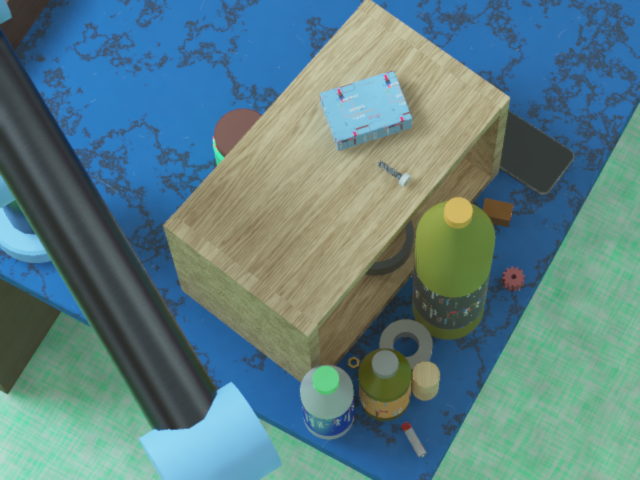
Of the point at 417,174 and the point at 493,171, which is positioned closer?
the point at 417,174

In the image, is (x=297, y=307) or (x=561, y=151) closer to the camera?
(x=297, y=307)

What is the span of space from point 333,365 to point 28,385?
951mm

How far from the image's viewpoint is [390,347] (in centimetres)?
221.5

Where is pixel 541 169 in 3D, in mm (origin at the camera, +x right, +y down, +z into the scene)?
(278, -89, 2306)

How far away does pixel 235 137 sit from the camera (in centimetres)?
222.6

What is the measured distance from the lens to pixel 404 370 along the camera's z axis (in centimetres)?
211.2

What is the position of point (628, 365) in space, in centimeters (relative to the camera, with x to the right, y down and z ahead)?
(50.5, 20.5, 300.4)

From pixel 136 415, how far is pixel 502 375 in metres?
0.60

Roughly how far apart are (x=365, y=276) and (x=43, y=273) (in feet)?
1.32

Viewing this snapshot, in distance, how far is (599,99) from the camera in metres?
2.35

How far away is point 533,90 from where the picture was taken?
2.35 meters

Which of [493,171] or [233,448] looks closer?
[233,448]

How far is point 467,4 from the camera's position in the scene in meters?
2.40

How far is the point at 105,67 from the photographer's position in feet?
7.82

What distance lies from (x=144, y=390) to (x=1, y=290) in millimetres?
1096

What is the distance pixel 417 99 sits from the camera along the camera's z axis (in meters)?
2.11
